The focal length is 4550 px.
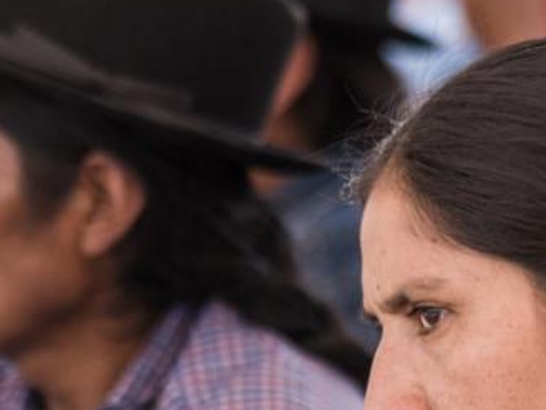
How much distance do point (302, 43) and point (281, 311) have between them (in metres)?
1.58

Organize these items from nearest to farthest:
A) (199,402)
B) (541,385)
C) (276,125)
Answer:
(541,385) → (199,402) → (276,125)

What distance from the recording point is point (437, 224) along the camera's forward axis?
3.65m

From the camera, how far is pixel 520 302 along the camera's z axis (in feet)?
11.8

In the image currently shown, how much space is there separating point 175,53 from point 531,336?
5.84 feet

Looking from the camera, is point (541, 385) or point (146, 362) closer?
point (541, 385)

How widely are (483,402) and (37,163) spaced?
1700mm

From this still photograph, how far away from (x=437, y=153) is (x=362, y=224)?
156 mm

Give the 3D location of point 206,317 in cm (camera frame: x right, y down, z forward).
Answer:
(-8, 13, 522)

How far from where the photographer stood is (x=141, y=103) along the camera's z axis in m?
5.24

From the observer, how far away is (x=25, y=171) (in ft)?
17.2

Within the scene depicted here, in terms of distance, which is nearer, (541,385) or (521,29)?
(541,385)

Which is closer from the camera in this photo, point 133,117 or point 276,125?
point 133,117

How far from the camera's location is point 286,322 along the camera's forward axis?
207 inches

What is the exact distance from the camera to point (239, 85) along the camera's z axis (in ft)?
17.6

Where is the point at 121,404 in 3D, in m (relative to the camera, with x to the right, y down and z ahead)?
(-0.17, 0.22, 5.10)

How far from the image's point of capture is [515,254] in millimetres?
3586

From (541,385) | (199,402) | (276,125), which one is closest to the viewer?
(541,385)

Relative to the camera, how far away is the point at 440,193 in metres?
3.66

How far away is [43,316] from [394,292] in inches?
63.1

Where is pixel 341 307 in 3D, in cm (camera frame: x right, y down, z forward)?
(10, 15, 667)

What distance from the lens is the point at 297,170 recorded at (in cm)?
536

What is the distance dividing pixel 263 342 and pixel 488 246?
1.53m
